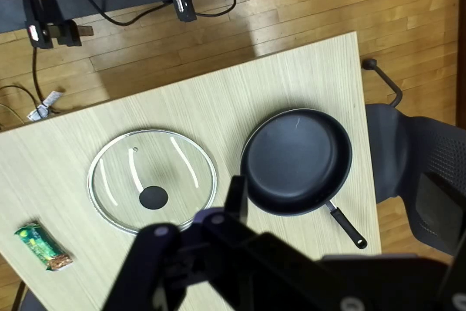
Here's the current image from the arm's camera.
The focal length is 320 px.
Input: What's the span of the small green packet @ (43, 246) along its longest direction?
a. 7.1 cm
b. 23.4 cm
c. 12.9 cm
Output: c
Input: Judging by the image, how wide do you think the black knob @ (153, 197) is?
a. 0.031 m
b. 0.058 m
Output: b
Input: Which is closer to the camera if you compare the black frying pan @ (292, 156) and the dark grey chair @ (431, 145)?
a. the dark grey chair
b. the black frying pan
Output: b
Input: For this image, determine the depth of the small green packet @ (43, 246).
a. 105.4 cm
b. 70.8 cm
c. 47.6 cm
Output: b
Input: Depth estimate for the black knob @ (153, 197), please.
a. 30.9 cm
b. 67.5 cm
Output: b
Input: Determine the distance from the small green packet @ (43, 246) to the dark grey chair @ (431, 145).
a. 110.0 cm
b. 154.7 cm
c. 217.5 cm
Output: a
